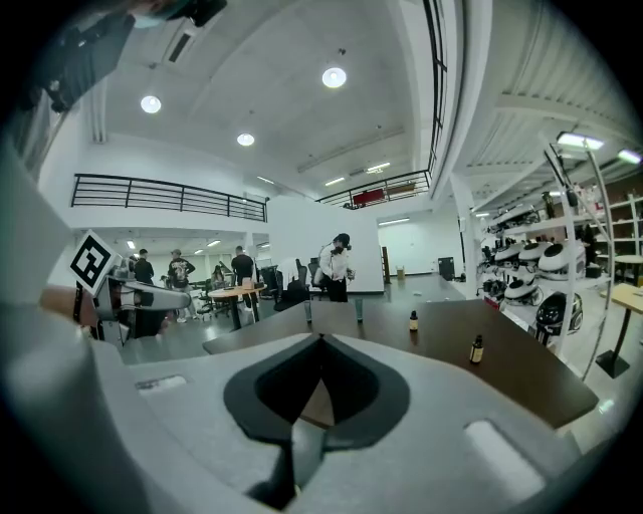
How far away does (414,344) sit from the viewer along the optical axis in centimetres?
41.4

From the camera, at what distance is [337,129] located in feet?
15.387

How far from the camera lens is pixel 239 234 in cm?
480.3

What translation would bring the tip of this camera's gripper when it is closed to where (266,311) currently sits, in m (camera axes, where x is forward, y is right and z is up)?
(3.281, -1.361, -1.190)

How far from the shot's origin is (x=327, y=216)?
4.251m

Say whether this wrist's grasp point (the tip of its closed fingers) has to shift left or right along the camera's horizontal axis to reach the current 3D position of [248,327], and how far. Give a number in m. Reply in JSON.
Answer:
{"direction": "left", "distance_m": 0.380}

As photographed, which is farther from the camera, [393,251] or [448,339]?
[393,251]

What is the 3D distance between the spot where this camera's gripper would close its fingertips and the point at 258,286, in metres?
2.334

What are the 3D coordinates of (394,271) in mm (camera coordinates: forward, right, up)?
(5287, 2589, -436)

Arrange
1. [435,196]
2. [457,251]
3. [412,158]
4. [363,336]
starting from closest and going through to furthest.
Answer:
[363,336], [435,196], [457,251], [412,158]

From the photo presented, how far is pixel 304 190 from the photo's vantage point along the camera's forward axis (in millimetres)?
7776

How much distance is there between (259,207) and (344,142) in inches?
175.62

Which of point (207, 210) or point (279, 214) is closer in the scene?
point (207, 210)

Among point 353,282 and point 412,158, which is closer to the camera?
point 353,282

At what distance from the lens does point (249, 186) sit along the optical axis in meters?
6.250

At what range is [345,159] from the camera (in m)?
6.558

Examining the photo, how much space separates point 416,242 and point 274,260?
5100 millimetres

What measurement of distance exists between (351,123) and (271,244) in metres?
5.390

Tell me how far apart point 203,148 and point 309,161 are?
14.962 feet

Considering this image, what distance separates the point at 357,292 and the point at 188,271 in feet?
14.171

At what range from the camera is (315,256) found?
444.4 cm

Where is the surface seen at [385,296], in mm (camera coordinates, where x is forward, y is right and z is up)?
(3419, 1459, -882)

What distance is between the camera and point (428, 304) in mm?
727

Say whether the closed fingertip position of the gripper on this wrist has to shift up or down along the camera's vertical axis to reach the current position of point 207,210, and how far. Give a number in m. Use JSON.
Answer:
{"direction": "up", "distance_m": 1.551}

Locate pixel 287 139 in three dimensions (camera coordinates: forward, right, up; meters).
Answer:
(4.872, -1.402, 4.679)

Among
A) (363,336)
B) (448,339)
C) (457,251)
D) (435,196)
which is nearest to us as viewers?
(448,339)

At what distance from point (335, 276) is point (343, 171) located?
7274mm
